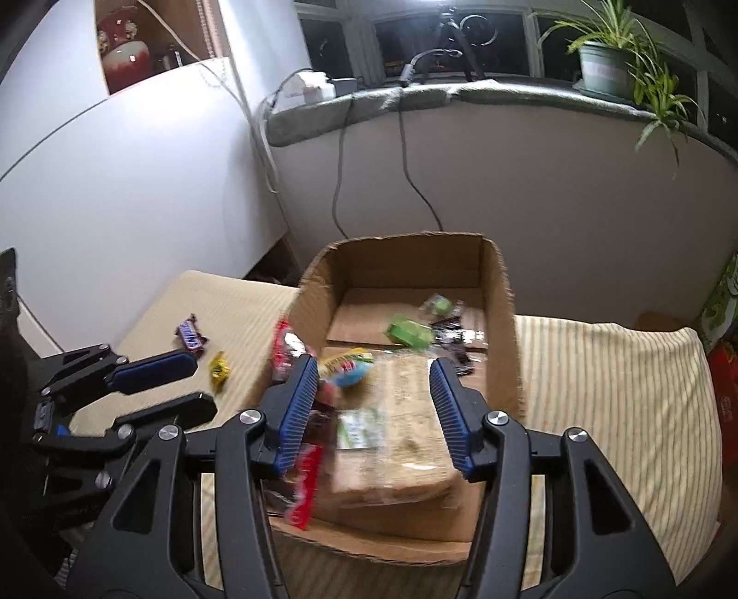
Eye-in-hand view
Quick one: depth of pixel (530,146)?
374 millimetres.
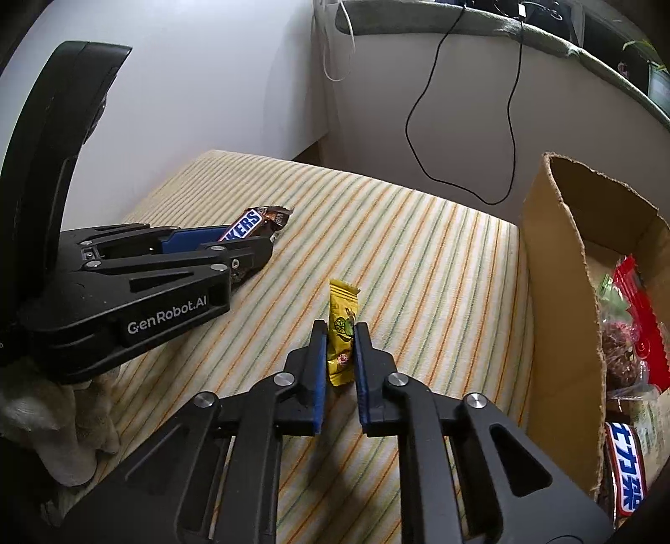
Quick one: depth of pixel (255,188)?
216 millimetres.
